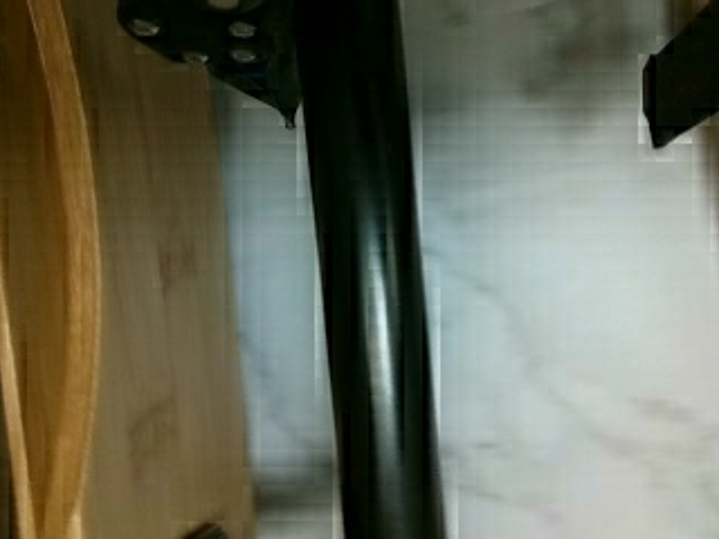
Length of the straight line joining the spot at pixel (243, 371) and the spot at pixel (535, 378) (cm)? Tell me briefly. Answer: roughly 9.6 centimeters
Length of the straight line joining the spot at pixel (511, 241) and the spot at pixel (592, 333) (cm)? Tell me briefly. Answer: roughly 3.8 centimeters
Length of the straight line joining the spot at pixel (654, 400) and the spot at pixel (243, 306) (cm)? Tell me briefly. Answer: roughly 13.4 centimeters
Distance of the spot at pixel (243, 371) from the lens (cm)? Tell me briefly. Answer: 23.5 centimeters.
